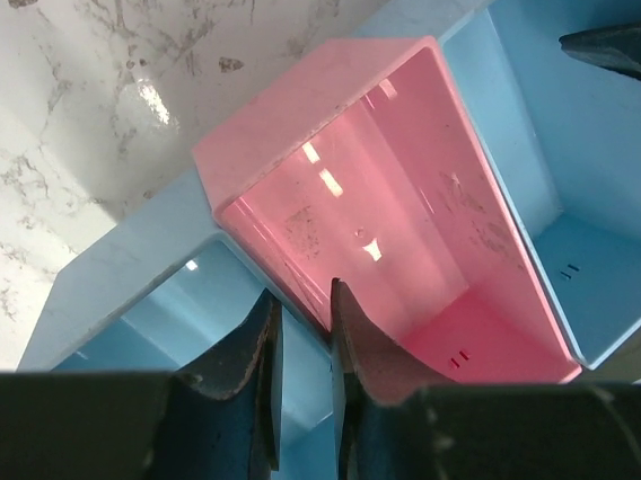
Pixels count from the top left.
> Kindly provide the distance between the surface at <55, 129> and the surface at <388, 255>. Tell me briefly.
It comes to 7 inches.
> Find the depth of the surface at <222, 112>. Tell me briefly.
8 inches, roughly.
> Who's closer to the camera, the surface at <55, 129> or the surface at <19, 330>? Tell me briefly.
The surface at <55, 129>.
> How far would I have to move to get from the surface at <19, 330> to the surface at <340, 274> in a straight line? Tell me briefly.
approx 7 inches
